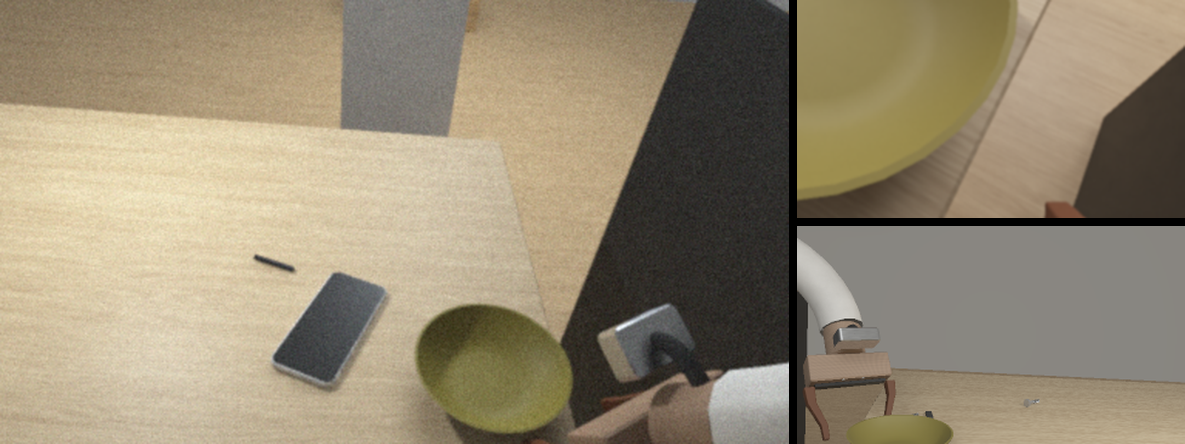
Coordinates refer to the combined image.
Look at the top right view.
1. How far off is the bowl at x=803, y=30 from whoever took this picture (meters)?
Roughly 0.163 m.
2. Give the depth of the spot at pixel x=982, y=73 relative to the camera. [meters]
I'd estimate 0.142 m.
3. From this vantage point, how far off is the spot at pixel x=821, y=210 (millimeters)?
141 mm or so.
